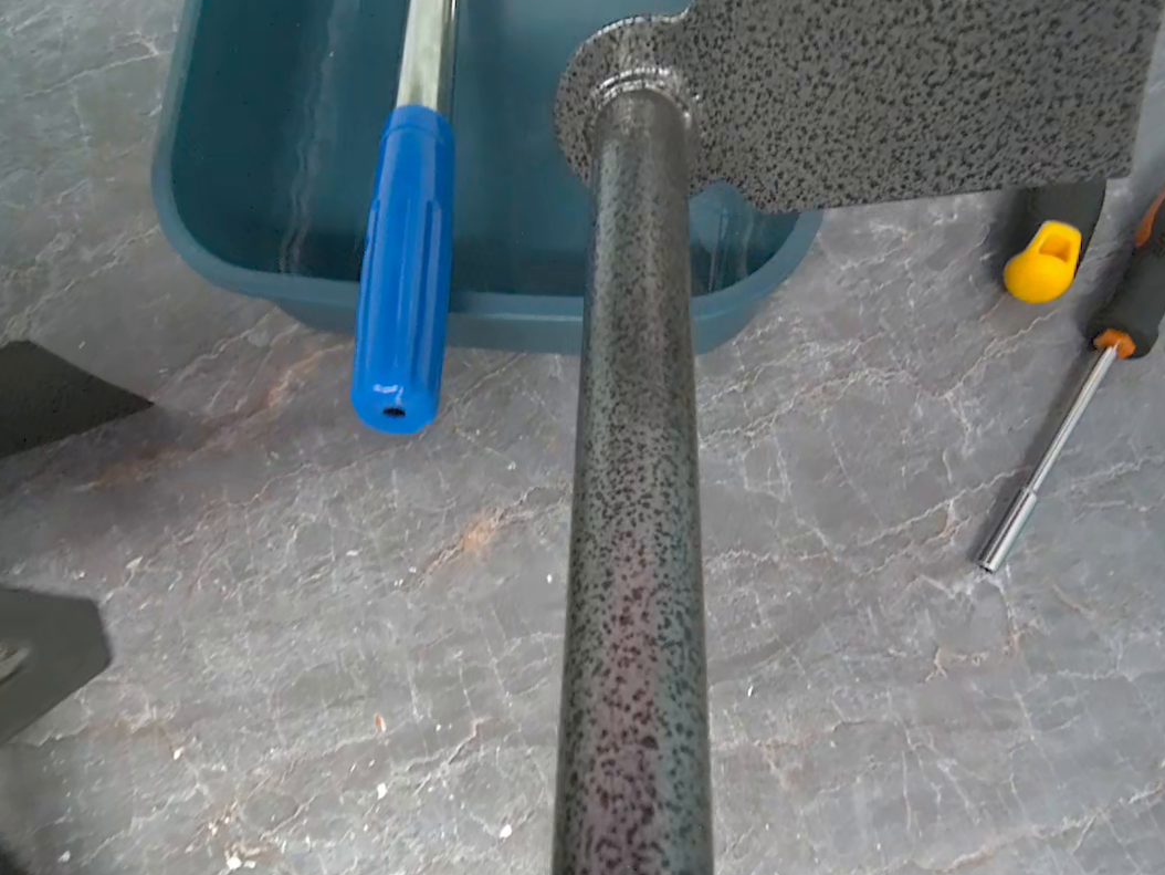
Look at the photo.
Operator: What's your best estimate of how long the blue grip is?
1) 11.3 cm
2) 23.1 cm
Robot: 1) 11.3 cm
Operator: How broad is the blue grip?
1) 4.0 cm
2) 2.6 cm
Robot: 2) 2.6 cm
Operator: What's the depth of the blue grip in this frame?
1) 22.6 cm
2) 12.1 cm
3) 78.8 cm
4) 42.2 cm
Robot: 1) 22.6 cm
